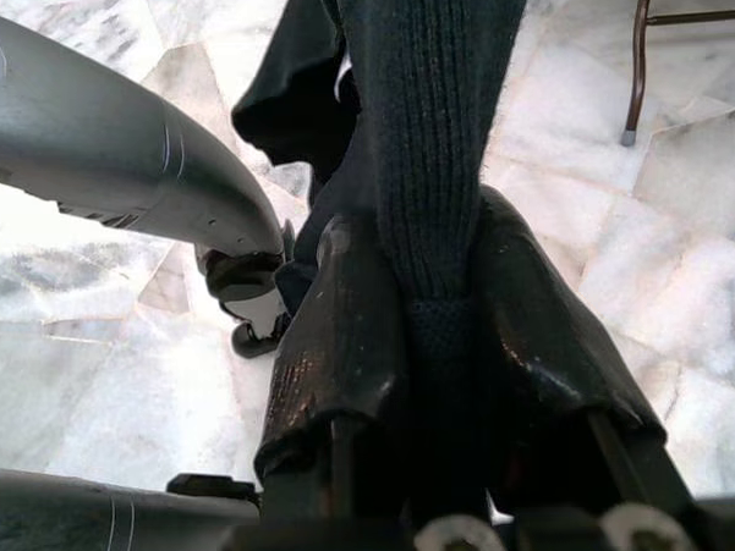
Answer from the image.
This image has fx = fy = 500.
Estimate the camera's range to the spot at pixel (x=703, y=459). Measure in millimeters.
~706 millimeters
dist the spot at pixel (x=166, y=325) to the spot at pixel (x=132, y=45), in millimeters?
~669 millimeters
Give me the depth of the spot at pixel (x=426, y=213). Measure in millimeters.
~64 millimeters
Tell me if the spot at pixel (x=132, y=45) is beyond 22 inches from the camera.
yes
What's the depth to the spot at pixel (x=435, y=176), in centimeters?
~6.2 centimeters
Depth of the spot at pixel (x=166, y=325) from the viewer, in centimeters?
~84.6 centimeters
